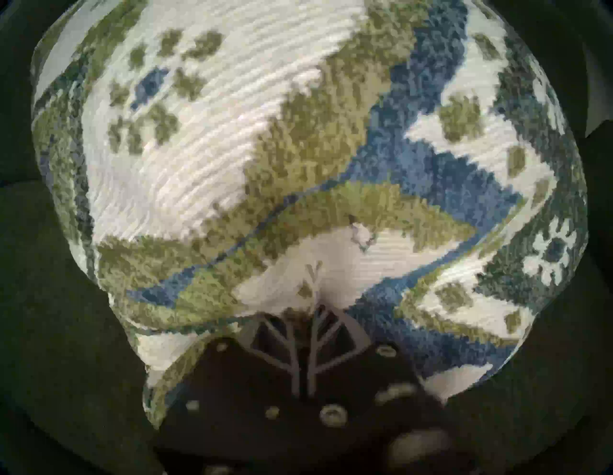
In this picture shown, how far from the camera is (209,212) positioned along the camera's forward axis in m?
0.07

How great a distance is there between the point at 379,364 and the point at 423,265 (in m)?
0.05

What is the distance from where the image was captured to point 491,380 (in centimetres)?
17.2

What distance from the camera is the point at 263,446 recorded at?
4.2cm

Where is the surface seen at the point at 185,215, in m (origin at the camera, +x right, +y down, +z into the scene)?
(-0.039, -0.007, 0.074)

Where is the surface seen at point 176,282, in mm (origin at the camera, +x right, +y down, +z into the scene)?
(-50, 17, 85)

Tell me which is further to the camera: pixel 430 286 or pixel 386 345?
pixel 430 286

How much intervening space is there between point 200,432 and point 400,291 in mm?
90

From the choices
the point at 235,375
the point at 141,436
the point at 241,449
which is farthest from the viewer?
the point at 141,436

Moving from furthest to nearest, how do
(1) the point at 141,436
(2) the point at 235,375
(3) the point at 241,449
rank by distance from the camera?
(1) the point at 141,436 → (2) the point at 235,375 → (3) the point at 241,449

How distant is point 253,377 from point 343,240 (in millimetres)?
54

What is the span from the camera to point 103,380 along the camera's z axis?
5.91 inches

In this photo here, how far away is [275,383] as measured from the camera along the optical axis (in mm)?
62

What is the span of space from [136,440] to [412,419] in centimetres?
20.3

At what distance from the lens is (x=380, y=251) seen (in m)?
0.09

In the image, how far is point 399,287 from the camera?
101 millimetres

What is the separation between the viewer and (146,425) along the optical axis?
13.8 centimetres

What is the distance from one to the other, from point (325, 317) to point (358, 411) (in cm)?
5.1

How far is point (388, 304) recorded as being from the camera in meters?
0.10

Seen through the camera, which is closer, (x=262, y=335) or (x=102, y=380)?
(x=262, y=335)

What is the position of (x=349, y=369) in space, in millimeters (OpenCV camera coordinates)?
(13, 39, 66)

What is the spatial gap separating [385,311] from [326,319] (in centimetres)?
2.9

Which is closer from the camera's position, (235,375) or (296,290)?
(235,375)
